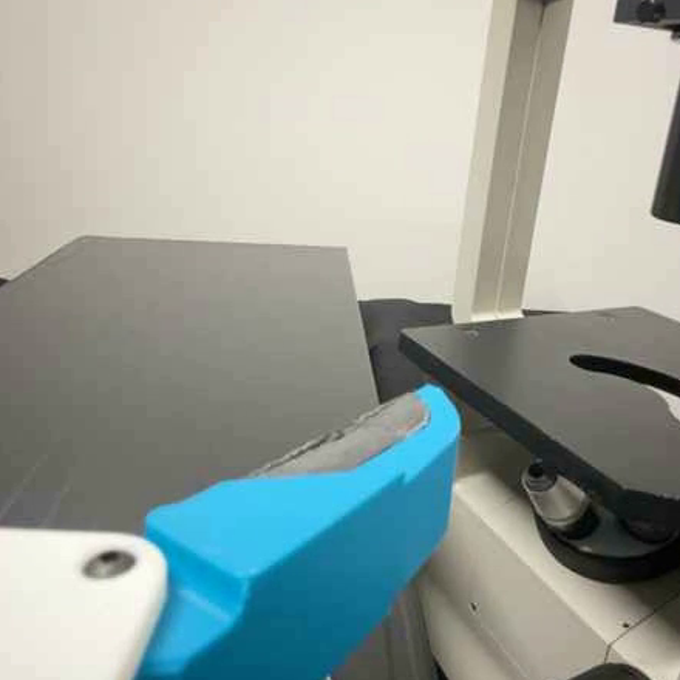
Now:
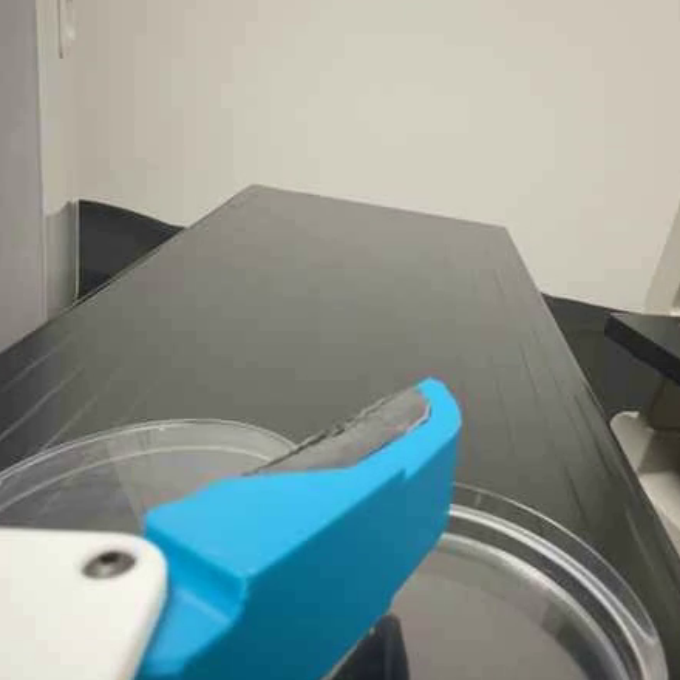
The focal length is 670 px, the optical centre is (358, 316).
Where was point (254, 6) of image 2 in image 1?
[82, 51]
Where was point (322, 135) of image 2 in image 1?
[173, 172]
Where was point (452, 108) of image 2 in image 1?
[299, 133]
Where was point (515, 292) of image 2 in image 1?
[333, 316]
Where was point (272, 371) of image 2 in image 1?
[32, 446]
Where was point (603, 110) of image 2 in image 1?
[442, 121]
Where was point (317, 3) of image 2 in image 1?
[147, 42]
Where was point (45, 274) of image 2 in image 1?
out of view
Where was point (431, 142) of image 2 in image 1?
[285, 168]
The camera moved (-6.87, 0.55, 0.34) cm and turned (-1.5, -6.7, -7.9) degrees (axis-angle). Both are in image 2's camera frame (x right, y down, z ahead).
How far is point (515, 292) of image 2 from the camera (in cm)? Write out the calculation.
Match in image 1: (333, 316)
Lens distortion: small
With the camera's turn undone = (333, 316) rotated by (1.5, 6.7, 7.9) degrees = (413, 300)
Shift in x = 413 − 515 = -102 px
Pixels from centre = 413 − 358 = 55 px
Depth = (focal length × move right − pixels from centre × move ahead) ÷ shift = (670 × (-6.87) − 55 × 0.34) ÷ (-102) = (-4602.9 − 18.7) ÷ (-102) = -4621.6 ÷ (-102) = 45.3 cm
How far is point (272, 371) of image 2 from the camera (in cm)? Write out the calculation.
Match in image 1: (32, 446)
Lens distortion: small
With the camera's turn undone = (32, 446) rotated by (1.5, 6.7, 7.9) degrees = (112, 384)
Shift in x = 112 − 272 = -160 px
Pixels from centre = 112 − 358 = -246 px
Depth = (focal length × move right − pixels from centre × move ahead) ÷ shift = (670 × (-6.87) − (-246) × 0.34) ÷ (-160) = (-4602.9 − (-83.64)) ÷ (-160) = -4519.26 ÷ (-160) = 28.2 cm
